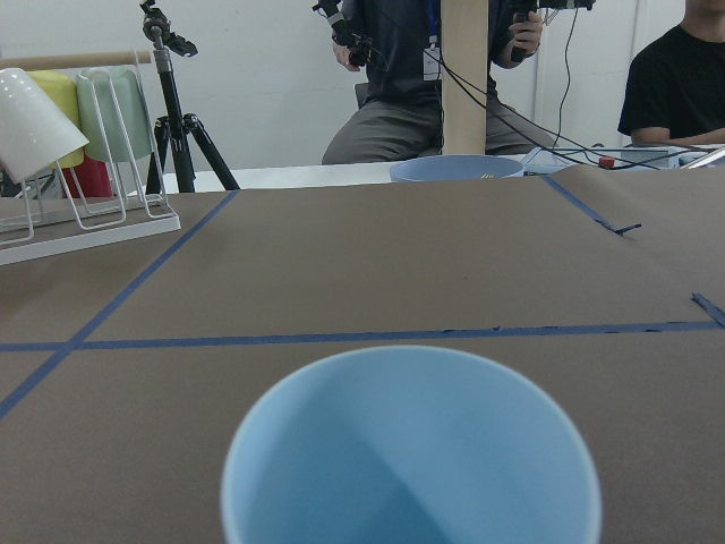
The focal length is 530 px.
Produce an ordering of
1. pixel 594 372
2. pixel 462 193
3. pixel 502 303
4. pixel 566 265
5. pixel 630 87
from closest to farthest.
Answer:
pixel 594 372
pixel 502 303
pixel 566 265
pixel 462 193
pixel 630 87

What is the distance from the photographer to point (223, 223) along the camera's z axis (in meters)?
0.560

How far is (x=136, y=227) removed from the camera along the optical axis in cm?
53.0

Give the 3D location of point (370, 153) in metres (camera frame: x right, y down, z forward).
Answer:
(0.021, -0.327, 1.419)

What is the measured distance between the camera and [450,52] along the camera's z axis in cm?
116.8

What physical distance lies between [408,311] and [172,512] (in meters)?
0.191

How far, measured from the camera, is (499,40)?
1.405m

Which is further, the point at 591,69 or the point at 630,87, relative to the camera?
the point at 591,69

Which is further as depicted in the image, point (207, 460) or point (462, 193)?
point (462, 193)

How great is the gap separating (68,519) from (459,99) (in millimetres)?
1152

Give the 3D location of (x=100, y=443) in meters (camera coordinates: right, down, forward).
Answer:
(-0.122, 0.078, 0.245)

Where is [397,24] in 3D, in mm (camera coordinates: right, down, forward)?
(96, -713, 1498)

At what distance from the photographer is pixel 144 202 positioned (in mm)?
566

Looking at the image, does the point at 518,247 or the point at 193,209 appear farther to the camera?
the point at 193,209

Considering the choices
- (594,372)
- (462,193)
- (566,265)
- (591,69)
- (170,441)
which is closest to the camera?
(170,441)

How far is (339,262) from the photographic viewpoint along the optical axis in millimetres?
436

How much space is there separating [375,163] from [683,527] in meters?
1.189

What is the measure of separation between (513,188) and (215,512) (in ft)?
1.698

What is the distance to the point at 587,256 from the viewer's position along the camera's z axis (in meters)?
0.417

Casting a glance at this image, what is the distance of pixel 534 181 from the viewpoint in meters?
0.644

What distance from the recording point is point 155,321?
357 millimetres

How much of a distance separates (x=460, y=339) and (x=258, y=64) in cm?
231.6

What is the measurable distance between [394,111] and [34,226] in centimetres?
115.2
